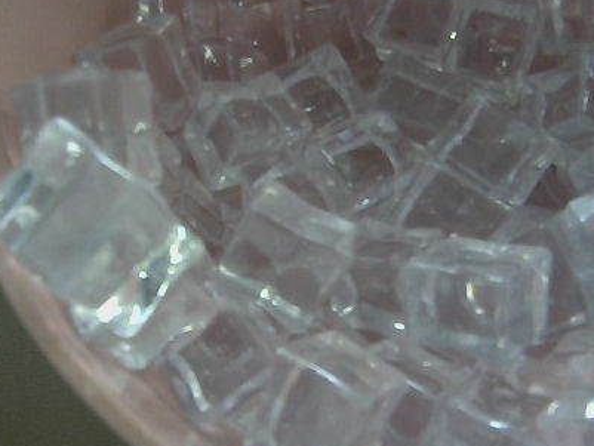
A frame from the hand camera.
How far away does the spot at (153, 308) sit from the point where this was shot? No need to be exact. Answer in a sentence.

The spot at (153, 308) appears at a camera distance of 12 cm.

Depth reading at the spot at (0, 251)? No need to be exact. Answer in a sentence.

By my estimate, the spot at (0, 251) is 11 cm from the camera.

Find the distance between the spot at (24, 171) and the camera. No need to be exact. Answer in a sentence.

The distance between the lens and the spot at (24, 171) is 11 cm.

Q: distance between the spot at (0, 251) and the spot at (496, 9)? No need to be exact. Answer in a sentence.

The spot at (0, 251) and the spot at (496, 9) are 15 cm apart.

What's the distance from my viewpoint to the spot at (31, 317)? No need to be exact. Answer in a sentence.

From the viewpoint of this photo, the spot at (31, 317) is 11 cm away.

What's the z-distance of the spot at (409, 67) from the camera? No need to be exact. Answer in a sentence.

The z-distance from the camera to the spot at (409, 67) is 20 cm.

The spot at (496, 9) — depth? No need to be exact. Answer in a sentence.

From the lens, the spot at (496, 9) is about 19 cm away.

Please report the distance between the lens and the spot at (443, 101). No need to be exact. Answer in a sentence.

The spot at (443, 101) lies at roughly 19 cm from the camera.

